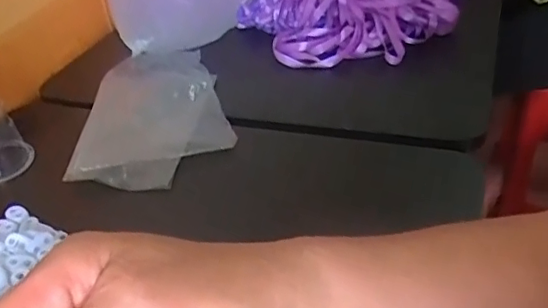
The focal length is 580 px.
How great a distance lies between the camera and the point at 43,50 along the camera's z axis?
707 millimetres

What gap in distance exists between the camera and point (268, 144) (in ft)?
1.885

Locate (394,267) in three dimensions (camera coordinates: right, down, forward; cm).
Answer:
(5.6, 5.3, 27.0)

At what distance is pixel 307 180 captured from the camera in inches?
23.84

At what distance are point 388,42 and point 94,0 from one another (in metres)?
0.399

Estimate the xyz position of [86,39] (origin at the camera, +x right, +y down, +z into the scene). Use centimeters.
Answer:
(-25.0, -15.3, 76.9)

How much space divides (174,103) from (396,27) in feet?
0.887

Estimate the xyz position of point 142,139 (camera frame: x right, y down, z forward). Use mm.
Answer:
(-123, -14, 540)

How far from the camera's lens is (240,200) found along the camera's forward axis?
64.6cm

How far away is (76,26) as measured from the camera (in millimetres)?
756

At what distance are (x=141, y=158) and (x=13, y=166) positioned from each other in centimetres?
14.6

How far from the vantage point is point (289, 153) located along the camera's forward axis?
0.577m

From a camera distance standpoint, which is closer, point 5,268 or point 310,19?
point 5,268

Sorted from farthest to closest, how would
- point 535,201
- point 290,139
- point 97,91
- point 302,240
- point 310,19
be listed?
point 535,201 → point 310,19 → point 97,91 → point 290,139 → point 302,240

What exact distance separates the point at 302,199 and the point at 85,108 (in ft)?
0.835

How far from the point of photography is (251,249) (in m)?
0.246

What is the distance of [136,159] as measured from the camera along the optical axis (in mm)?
518

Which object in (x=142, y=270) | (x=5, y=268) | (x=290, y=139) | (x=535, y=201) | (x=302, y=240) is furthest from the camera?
(x=535, y=201)

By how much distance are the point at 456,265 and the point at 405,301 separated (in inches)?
1.33

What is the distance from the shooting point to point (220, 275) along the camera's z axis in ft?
0.735

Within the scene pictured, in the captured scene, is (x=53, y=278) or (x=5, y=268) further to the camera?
(x=5, y=268)

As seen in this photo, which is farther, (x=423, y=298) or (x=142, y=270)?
(x=423, y=298)

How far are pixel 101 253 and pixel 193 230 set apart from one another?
1.562 ft
